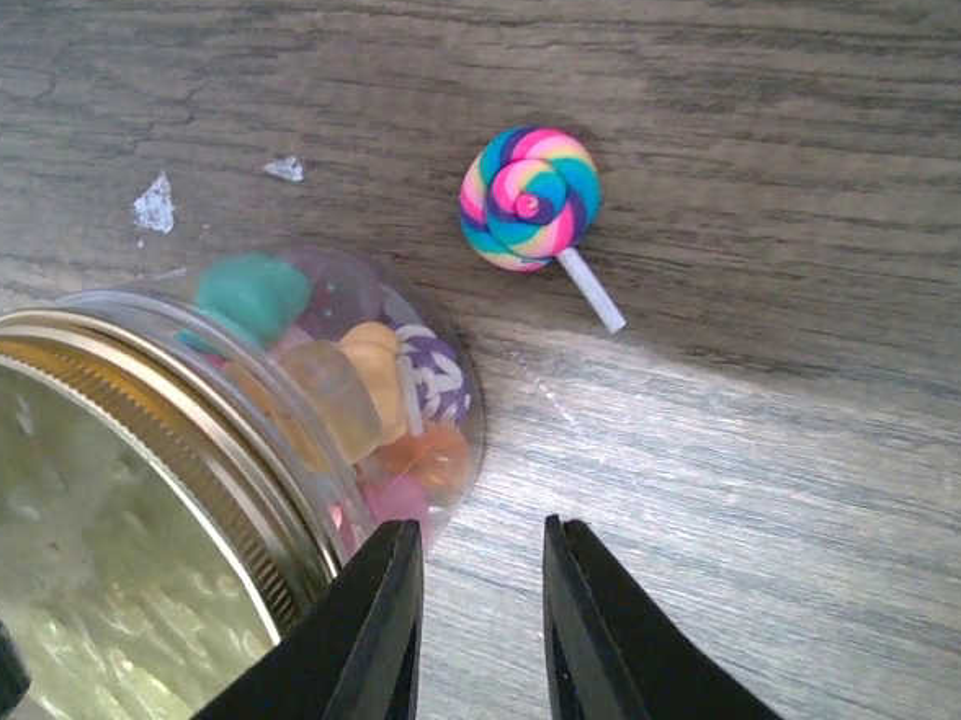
- After flipping this image so left swaps with right, is the jar @ column 182, row 443 on the left or right?
Options: left | right
- right
- Which way should the gripper drift, left or right, to bump into the jar @ column 182, row 443?
Options: right | left
- left
